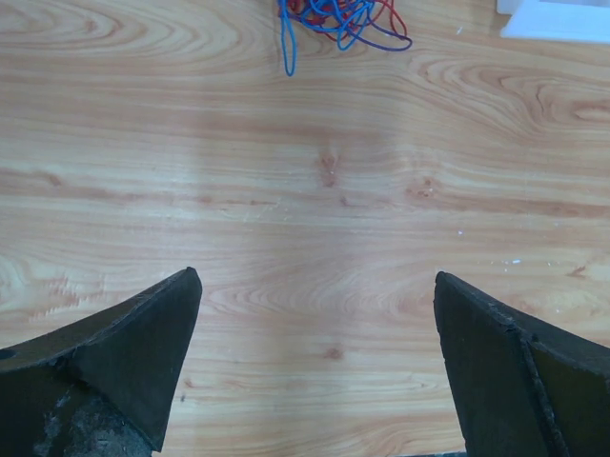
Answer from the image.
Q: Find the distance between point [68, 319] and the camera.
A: Estimated at 33.3 centimeters.
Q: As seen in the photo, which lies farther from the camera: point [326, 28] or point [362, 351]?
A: point [362, 351]
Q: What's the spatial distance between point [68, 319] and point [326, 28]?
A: My estimate is 31.0 centimeters.
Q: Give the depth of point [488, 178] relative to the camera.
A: 37.3 centimeters.
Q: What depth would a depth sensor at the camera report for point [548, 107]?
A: 37.0 centimeters.
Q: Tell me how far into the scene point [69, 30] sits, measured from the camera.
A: It's 29.6 centimeters away.
